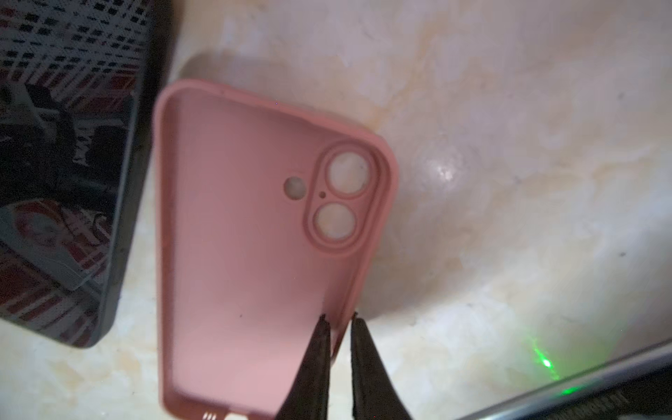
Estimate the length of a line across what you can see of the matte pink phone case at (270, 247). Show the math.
Real span ≈ 8.4 cm
Edge pixels: (159, 251), (376, 245)
Span in pixels = √((376 - 159)² + (251 - 245)²) = 217 px
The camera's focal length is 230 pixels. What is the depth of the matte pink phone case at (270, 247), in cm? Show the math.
Distance from the camera = focal length × real span / span in pixels = 230 × 8.4 / 217 = 8.9 cm
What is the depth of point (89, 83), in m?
0.068
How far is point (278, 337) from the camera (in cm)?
10.6
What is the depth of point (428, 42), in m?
0.068
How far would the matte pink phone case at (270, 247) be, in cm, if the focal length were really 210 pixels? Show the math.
Distance from the camera = focal length × real span / span in pixels = 210 × 8.4 / 217 = 8.1 cm
